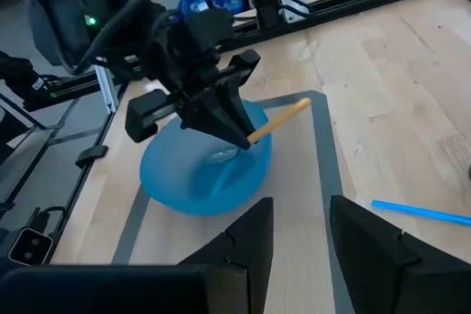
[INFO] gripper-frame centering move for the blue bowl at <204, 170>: 0.11 metres to the left / 0.10 metres down
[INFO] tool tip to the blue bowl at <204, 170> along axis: 0.28 metres
